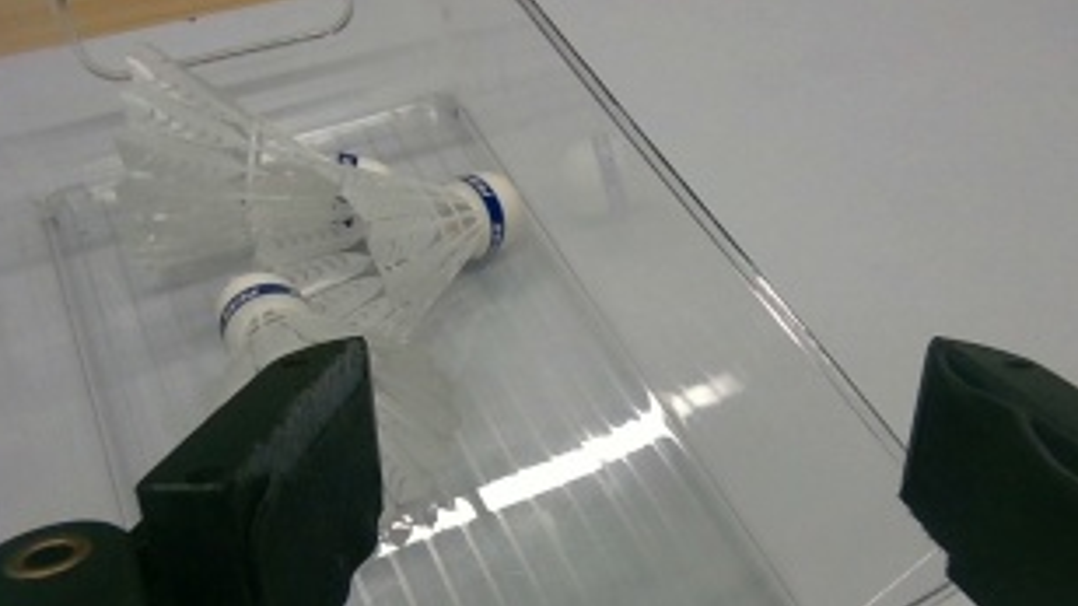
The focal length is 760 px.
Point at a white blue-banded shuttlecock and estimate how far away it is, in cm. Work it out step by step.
Position in the image: (229, 190)
Edge pixels: (187, 262), (261, 119)
Size in the image = √((261 − 187)² + (262 − 119)²) = 161 px
Real size ≈ 5.1 cm
Depth = focal length × real size / size in the image = 760 × 5.1 / 161 = 24.1 cm
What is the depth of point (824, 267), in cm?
28.0
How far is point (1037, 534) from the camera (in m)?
0.081
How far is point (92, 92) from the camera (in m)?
0.291
